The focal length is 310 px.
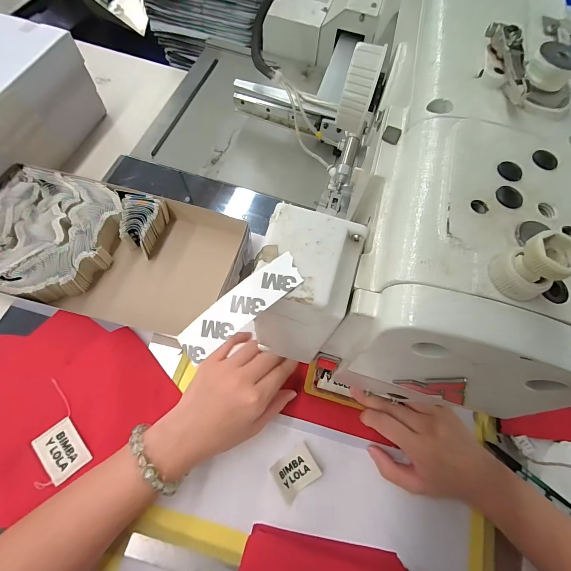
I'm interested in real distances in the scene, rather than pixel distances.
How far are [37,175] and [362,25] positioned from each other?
0.543m

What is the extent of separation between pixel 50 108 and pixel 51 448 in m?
0.432

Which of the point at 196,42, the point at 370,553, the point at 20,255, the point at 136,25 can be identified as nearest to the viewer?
the point at 370,553

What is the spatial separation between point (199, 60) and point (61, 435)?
64.3 centimetres

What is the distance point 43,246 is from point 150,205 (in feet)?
0.407

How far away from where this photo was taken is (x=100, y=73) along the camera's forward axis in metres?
0.550

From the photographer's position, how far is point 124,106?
0.542 m

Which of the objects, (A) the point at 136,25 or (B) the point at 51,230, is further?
(A) the point at 136,25

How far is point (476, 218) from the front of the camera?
0.131 metres

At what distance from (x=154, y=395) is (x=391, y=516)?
0.273m

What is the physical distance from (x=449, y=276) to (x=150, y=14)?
80.9cm

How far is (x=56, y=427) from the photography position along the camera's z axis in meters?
0.311

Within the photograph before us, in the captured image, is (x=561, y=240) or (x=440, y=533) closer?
(x=561, y=240)

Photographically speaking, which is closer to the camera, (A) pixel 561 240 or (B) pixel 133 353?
(A) pixel 561 240

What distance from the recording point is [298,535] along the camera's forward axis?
0.293m

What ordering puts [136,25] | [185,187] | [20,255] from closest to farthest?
[20,255] < [185,187] < [136,25]

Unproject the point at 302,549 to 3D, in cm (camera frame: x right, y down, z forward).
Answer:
(1.7, 24.5, 28.9)

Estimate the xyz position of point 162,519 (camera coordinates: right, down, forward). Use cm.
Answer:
(-11.5, 22.0, 29.6)

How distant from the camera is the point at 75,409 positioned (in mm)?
320

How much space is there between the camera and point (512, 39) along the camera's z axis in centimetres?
16.1

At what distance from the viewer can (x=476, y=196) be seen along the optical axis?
0.135m

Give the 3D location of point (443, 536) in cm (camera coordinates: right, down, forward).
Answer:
(16.0, 25.3, 31.0)

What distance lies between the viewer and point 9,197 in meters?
0.385
